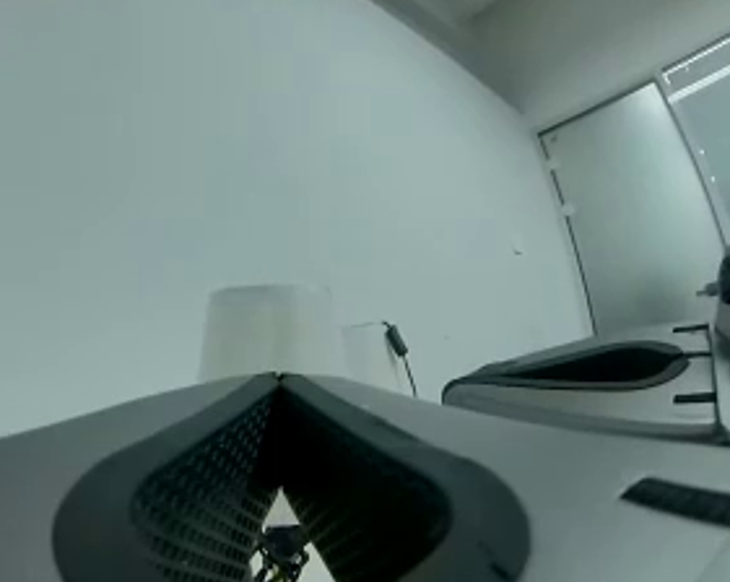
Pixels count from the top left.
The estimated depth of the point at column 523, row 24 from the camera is 288.6 centimeters.
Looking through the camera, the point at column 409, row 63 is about 171.4 centimeters away.
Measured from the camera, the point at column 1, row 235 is 47.3 centimeters away.
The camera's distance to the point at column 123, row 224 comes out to 64.0 centimeters.
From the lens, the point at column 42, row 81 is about 52.4 centimeters away.
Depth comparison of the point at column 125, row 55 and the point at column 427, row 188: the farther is the point at column 427, row 188.
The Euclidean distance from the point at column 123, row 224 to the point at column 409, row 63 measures 162.1 centimeters.
